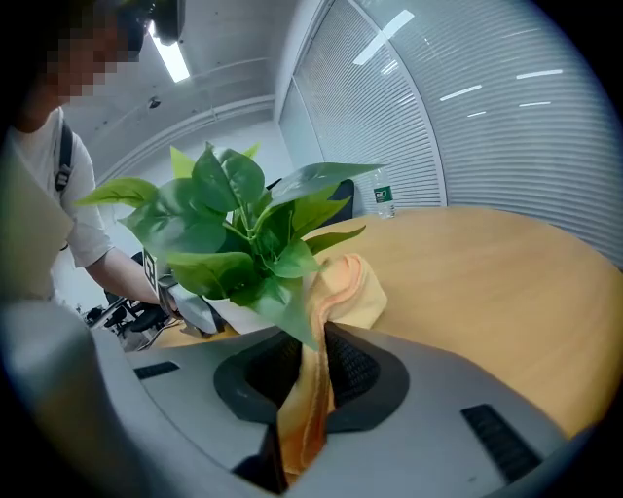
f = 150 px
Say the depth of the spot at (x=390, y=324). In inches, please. Depth: 5.3 inches.
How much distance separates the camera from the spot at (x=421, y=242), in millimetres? Estimated at 273 millimetres.
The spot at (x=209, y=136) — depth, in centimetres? 191.8 centimetres.
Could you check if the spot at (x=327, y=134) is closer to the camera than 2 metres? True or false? true
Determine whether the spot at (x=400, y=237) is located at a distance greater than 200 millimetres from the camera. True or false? true
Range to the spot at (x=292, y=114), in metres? Looks like 1.518 metres.
